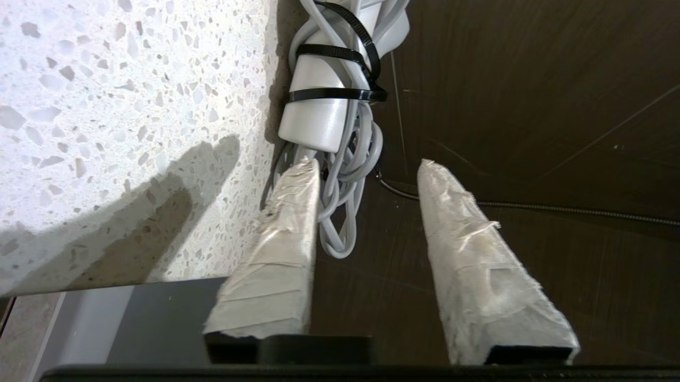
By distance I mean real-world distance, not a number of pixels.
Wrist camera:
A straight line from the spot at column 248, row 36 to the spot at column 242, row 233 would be 104 mm long.
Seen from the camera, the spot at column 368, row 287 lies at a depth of 1105 mm.
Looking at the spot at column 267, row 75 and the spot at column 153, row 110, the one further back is the spot at column 267, row 75.
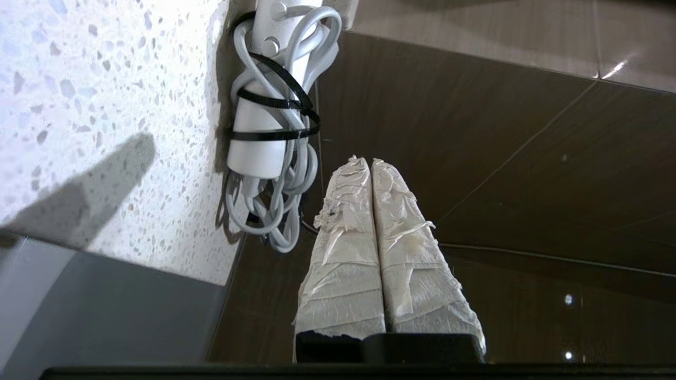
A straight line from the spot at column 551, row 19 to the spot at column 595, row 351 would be 1130 mm long.
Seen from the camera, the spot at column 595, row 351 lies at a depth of 1056 mm.
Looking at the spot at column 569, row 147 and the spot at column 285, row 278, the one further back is the spot at column 285, row 278.
